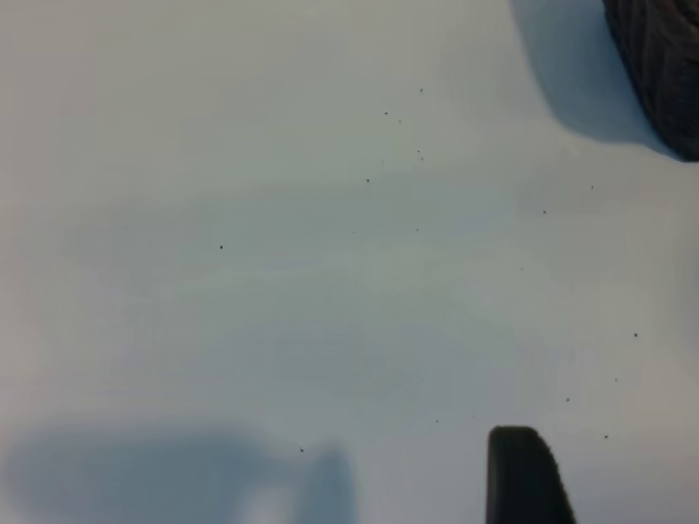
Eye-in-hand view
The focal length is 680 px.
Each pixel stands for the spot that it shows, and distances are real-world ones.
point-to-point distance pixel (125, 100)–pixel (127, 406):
8.7 inches
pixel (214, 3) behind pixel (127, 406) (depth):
5.9 inches
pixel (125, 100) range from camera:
18.7 inches
